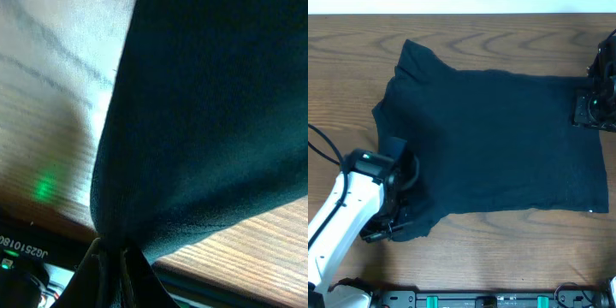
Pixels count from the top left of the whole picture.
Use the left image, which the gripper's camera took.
### What distance is the T-shirt at pixel column 241, row 111 from the camera at in cm? A rough figure will do. Return JSON.
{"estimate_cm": 15}

### Quick one: the point at column 50, row 268 nearer the lens than the point at column 189, row 104? Return JSON.
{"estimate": false}

### quick q: the point at column 152, row 32 under 30 cm from the cam? Return JSON.
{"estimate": true}

### distance from camera to the point at column 301, row 160 in cm? A rough figure will do. Return JSON.
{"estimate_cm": 16}

### Camera-to-point at column 108, row 79 range in cm? A rough figure will do. Return JSON.
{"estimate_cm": 14}

### If I drew a straight line from the point at column 108, row 79 to the T-shirt at pixel column 241, row 111, how long would it be in cm? A rough figure will do. Return JSON.
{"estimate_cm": 7}

